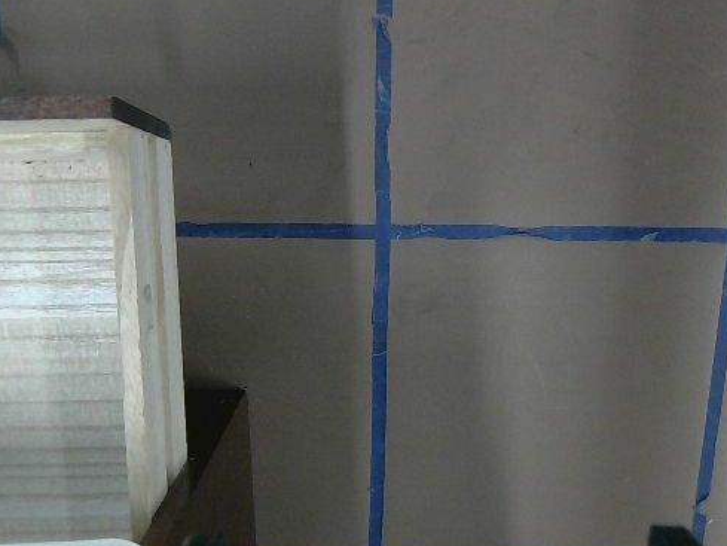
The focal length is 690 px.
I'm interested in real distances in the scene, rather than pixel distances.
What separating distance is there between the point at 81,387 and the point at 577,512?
35.2 cm

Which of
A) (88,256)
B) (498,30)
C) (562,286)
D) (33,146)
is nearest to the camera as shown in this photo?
(33,146)

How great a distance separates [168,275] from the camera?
33.4cm

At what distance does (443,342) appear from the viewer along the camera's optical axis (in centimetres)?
47.2

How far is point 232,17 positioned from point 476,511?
1.233 ft

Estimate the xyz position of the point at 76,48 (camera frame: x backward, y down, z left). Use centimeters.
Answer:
(-44.0, -14.1, 18.0)

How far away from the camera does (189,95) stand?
445 mm

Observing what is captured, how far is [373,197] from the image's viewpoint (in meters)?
0.455

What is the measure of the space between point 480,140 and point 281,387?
215mm

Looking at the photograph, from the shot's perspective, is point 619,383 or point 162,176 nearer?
point 162,176

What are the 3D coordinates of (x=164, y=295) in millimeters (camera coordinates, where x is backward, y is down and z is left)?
(-328, 11, 94)

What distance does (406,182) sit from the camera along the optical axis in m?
0.453

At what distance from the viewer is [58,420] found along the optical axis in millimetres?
353

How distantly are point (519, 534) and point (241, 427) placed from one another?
21.9 centimetres

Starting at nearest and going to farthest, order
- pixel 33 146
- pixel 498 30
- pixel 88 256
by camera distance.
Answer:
pixel 33 146 < pixel 88 256 < pixel 498 30

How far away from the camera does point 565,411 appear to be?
1.576 ft

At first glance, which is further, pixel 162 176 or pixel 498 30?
pixel 498 30

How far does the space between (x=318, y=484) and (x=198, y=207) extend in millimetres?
212

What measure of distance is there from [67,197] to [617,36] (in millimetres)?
340

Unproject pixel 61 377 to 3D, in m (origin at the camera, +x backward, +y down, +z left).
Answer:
(-0.351, 0.053, 0.152)

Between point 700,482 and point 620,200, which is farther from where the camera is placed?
point 700,482

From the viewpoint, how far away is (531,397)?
47.9cm

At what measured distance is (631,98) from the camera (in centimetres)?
44.3
